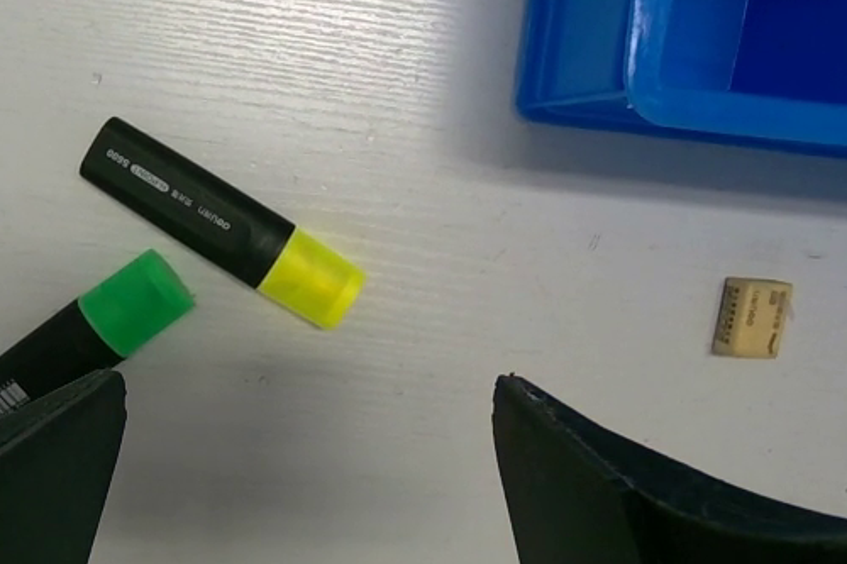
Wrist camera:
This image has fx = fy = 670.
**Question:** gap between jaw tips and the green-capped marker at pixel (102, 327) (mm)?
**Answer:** About 110 mm

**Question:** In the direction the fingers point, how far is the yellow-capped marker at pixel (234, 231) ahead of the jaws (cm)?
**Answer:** About 8.6 cm

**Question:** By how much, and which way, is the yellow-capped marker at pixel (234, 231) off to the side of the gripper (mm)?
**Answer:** Left 28 mm

